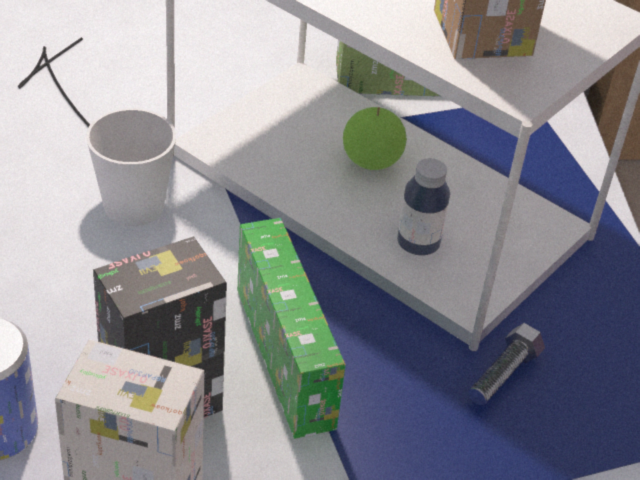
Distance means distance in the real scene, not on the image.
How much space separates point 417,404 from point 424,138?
37.1cm

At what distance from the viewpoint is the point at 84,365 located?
35.92 inches

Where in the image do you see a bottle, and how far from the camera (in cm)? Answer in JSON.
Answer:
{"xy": [424, 208], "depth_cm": 121.7}

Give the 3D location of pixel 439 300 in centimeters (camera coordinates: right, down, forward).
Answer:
(11.7, 5.9, 121.7)

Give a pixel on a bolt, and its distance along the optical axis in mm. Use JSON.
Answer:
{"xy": [501, 369], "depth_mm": 1149}

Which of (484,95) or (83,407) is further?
(484,95)

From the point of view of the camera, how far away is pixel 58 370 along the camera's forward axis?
1142mm

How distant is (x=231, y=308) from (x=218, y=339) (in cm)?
16.5

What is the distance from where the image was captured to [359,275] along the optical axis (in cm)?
125.8

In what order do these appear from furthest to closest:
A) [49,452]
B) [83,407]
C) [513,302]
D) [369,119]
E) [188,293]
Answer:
[369,119] → [513,302] → [49,452] → [188,293] → [83,407]

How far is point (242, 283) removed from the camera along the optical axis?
1.200m

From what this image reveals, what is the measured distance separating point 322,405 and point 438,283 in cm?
21.6

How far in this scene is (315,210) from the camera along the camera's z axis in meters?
1.299

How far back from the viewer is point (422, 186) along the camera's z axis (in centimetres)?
121.1

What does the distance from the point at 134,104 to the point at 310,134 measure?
213 millimetres

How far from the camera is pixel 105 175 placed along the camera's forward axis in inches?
48.70

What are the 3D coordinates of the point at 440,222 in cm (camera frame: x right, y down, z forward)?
(12.0, -1.7, 123.8)

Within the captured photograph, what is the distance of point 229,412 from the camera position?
112.2 centimetres

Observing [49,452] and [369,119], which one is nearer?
[49,452]
